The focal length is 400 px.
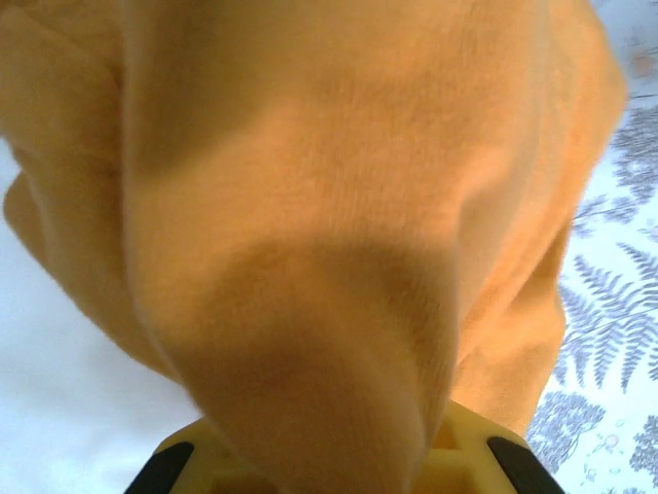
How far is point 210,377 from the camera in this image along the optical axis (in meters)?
0.057

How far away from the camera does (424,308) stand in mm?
62

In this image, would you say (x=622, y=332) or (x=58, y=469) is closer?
(x=58, y=469)

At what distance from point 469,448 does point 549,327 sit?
3.44 inches

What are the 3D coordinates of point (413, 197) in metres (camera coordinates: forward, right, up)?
(0.063, 0.013, 0.008)

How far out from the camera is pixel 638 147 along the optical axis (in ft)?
0.807

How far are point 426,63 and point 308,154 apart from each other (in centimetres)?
2.4

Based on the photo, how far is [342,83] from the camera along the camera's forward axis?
6.3cm

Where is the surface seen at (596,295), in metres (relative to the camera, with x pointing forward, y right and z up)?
(0.256, 0.170, -0.031)

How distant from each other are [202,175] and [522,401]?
122 millimetres

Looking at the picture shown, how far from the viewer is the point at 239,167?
60mm

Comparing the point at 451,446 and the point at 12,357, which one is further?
the point at 12,357

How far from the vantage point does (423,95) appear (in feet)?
0.207

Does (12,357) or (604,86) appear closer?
(604,86)

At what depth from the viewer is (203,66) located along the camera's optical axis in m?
0.061

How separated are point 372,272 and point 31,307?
0.191 m

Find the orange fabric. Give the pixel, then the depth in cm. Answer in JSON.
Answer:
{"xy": [309, 206], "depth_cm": 6.2}

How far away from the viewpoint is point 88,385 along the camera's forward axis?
0.192 m
